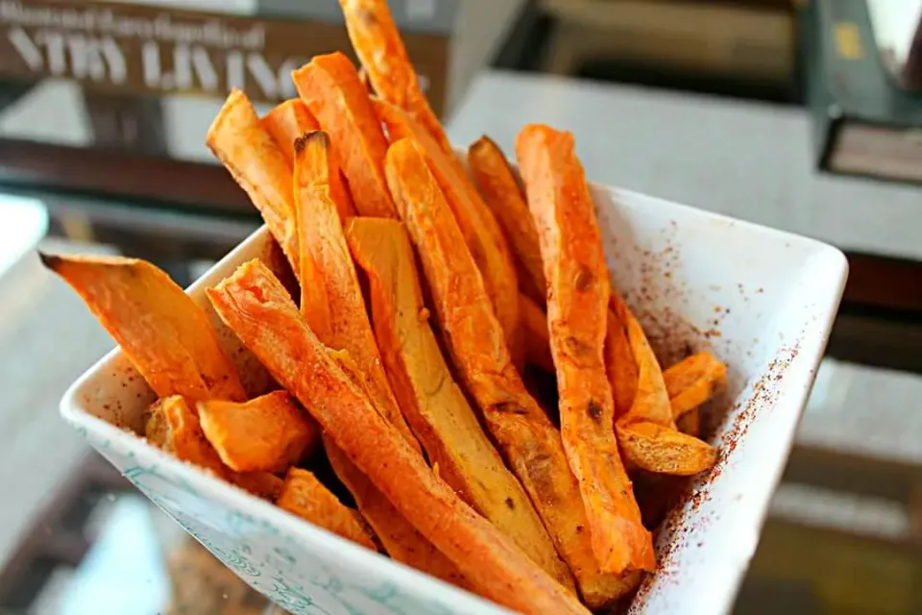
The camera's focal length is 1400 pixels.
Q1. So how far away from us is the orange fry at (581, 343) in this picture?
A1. 0.268 m.

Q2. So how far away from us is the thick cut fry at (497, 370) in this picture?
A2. 0.265 m.

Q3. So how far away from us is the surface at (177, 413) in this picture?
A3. 0.235 m.

